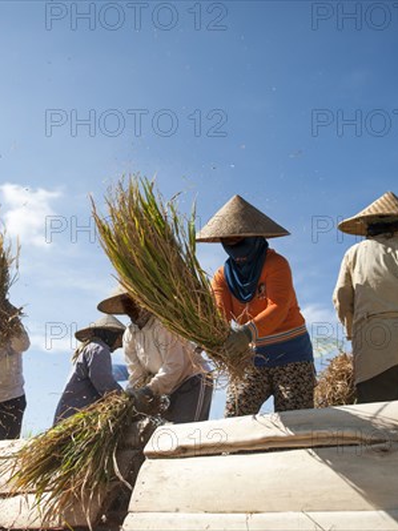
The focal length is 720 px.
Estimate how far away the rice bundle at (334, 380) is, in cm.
461.3
